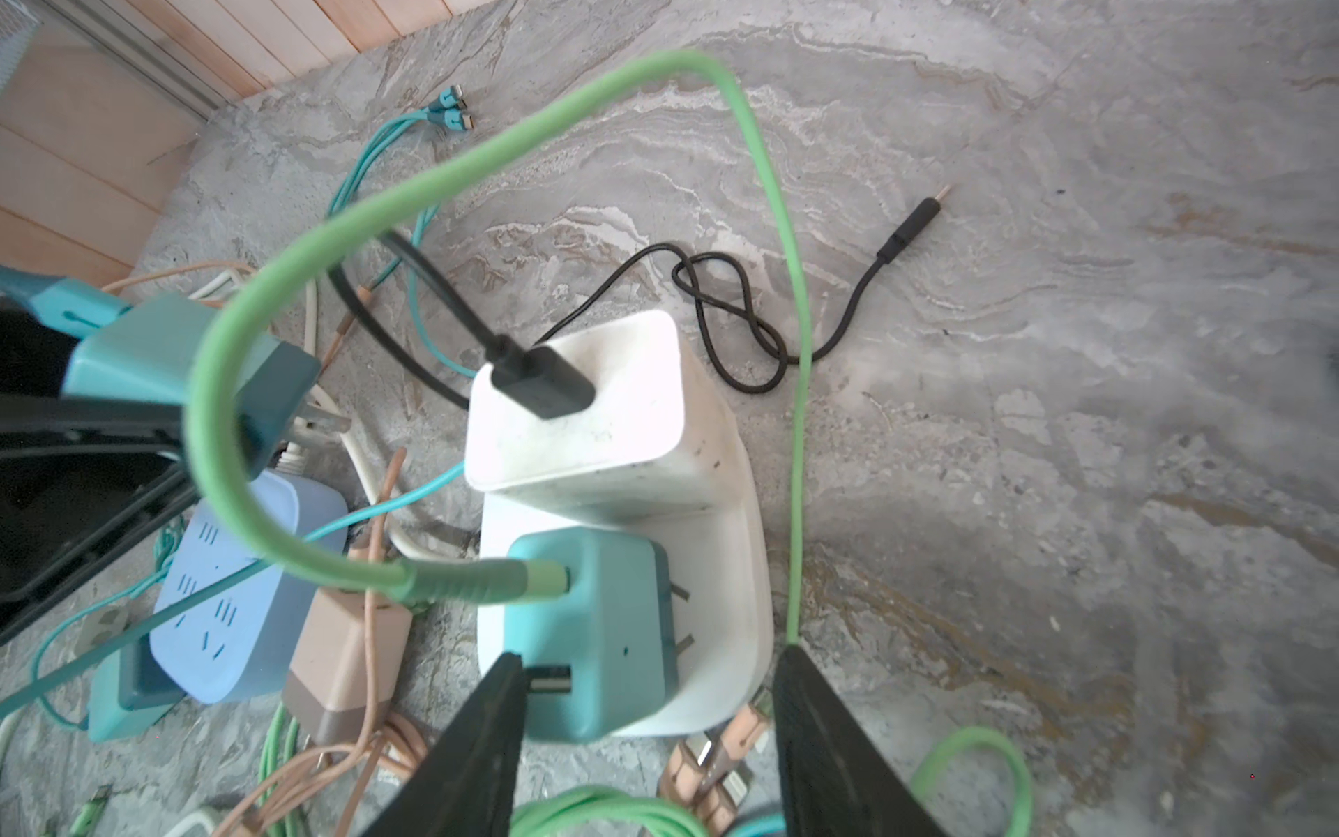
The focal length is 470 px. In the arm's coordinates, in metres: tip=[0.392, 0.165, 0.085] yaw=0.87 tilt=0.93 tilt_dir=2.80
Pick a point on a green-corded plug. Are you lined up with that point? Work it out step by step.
Green-corded plug: at (590, 637)
Spot straight below the gripper: (682, 661)
Gap right in the image ≈ -0.008 m
Gap up in the image ≈ 0.008 m
Image right, in the arm's axes = (cos(yaw), sin(yaw)) = (cos(0.87), sin(0.87)) = (0.645, 0.764)
Image up, in the arm's axes = (-sin(yaw), cos(yaw)) = (-0.764, 0.645)
Move = gap right · image right + gap up · image up = -0.008 · (0.645, 0.764) + 0.008 · (-0.764, 0.645) = (-0.011, -0.001) m
Target = tip + move = (0.392, 0.165) + (-0.011, -0.001) = (0.381, 0.164) m
Length of the move = √((-0.011)² + (-0.001)²) = 0.011 m
Lined up (within 0.02 m)? 0.011 < 0.02, so yes
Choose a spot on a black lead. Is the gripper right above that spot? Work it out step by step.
Black lead: at (772, 341)
Spot straight below the gripper: (682, 661)
Gap right in the image ≈ 0.028 m
Gap up in the image ≈ 0.101 m
Image right, in the arm's axes = (cos(yaw), sin(yaw)) = (cos(0.87), sin(0.87)) = (0.645, 0.764)
Image up, in the arm's axes = (-sin(yaw), cos(yaw)) = (-0.764, 0.645)
Move = gap right · image right + gap up · image up = 0.028 · (0.645, 0.764) + 0.101 · (-0.764, 0.645) = (-0.059, 0.087) m
Target = tip + move = (0.392, 0.165) + (-0.059, 0.087) = (0.333, 0.252) m
Length of the move = √((-0.059)² + 0.087²) = 0.105 m
Lined up (within 0.02 m)? 0.105 ≥ 0.02, so no
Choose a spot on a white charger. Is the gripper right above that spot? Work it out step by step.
White charger: at (635, 391)
Spot straight below the gripper: (682, 661)
Gap right in the image ≈ 0.009 m, ignoring height (the point only appears left of the landing spot because of the viewpoint)
Gap up in the image ≈ 0.051 m
Image right, in the arm's axes = (cos(yaw), sin(yaw)) = (cos(0.87), sin(0.87)) = (0.645, 0.764)
Image up, in the arm's axes = (-sin(yaw), cos(yaw)) = (-0.764, 0.645)
Move = gap right · image right + gap up · image up = 0.009 · (0.645, 0.764) + 0.051 · (-0.764, 0.645) = (-0.033, 0.040) m
Target = tip + move = (0.392, 0.165) + (-0.033, 0.040) = (0.359, 0.205) m
Length of the move = √((-0.033)² + 0.040²) = 0.052 m
Lined up (within 0.02 m)? 0.052 ≥ 0.02, so no
